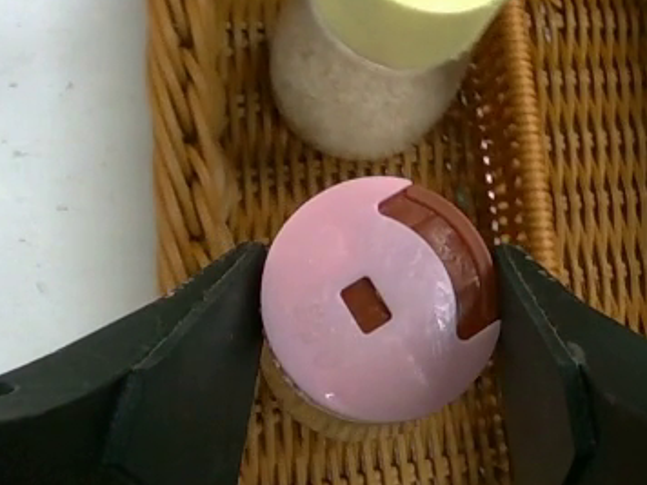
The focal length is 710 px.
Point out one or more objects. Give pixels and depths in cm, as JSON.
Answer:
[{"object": "small pink-capped shaker bottle", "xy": [378, 302], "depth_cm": 13.6}, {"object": "brown wicker divided tray", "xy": [177, 8], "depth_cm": 19.6}]

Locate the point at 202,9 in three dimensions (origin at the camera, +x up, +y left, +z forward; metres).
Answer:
(0.065, 0.034, 0.198)

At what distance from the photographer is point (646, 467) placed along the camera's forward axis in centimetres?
5.7

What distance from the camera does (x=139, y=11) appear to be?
25.6 cm

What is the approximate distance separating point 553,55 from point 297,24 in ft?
0.362

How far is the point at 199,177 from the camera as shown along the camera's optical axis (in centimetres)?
19.3

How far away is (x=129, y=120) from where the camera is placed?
0.252m

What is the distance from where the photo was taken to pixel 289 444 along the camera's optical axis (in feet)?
0.775

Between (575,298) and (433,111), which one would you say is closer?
(575,298)

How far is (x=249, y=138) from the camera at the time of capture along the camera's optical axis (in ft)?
0.803

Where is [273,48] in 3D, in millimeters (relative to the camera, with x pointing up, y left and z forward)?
(63, 16, 228)

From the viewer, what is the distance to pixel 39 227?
245 mm

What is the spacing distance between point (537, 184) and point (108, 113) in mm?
148

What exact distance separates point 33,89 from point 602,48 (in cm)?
21.0

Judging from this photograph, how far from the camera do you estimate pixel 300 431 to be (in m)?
0.238

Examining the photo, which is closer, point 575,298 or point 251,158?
point 575,298

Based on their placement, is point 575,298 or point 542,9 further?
point 542,9

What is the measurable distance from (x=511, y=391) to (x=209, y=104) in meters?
0.115
